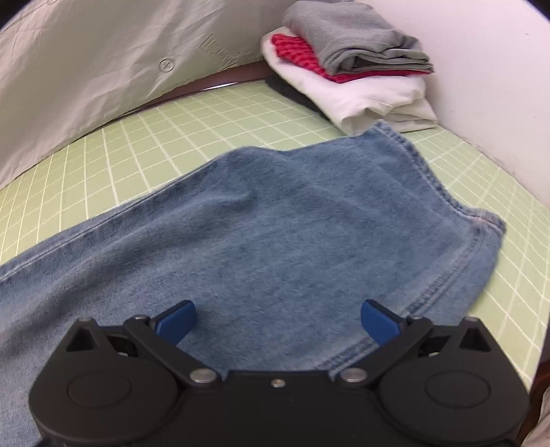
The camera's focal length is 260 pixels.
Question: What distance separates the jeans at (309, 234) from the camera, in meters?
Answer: I'd say 0.200 m.

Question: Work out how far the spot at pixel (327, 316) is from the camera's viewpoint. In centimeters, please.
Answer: The depth is 16.1 cm.

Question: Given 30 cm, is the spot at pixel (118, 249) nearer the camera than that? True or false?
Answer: True.

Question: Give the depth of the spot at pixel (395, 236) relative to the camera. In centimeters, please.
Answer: 20.4 cm or so.

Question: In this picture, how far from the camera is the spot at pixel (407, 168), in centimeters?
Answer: It's about 24.6 cm away.

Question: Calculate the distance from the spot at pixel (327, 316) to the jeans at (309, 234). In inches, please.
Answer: I get 2.6 in.

